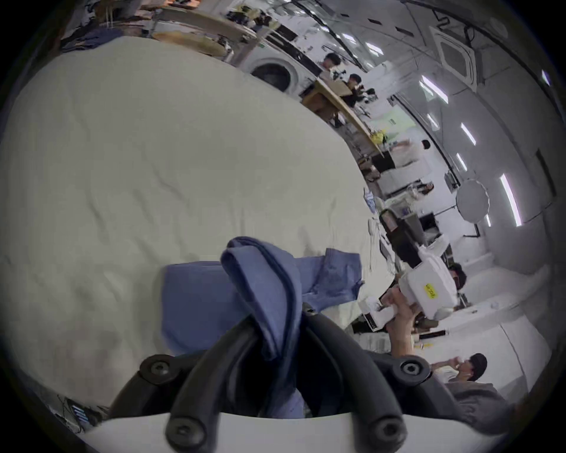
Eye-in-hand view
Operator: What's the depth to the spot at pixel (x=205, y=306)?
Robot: 18.7 cm
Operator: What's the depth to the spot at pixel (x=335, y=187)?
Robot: 63.8 cm
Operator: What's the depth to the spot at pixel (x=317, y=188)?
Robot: 52.1 cm
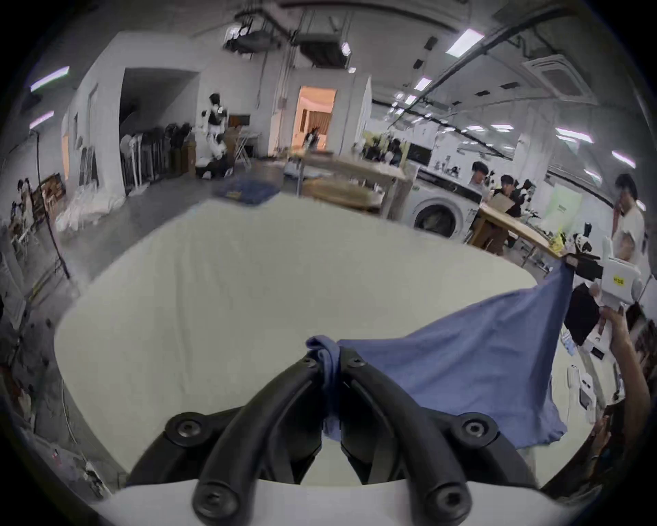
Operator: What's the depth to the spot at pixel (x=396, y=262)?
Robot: 62.5 cm
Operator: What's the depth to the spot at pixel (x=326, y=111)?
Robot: 487.9 cm
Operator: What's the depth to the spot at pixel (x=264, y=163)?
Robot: 436.6 cm
